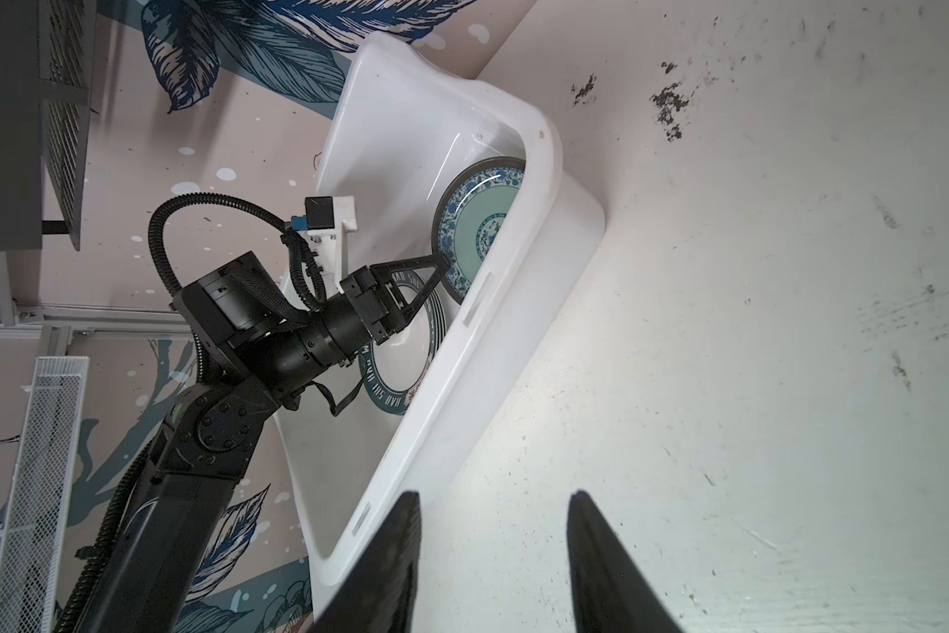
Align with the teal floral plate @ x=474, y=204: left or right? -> left
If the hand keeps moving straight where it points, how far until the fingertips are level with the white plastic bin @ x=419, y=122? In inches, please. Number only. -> 16.8
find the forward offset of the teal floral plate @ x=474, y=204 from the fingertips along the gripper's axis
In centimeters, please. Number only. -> 30.9
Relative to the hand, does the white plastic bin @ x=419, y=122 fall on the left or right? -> left
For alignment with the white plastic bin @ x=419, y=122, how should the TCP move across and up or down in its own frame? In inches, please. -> 3.3 to the left, 2.4 up
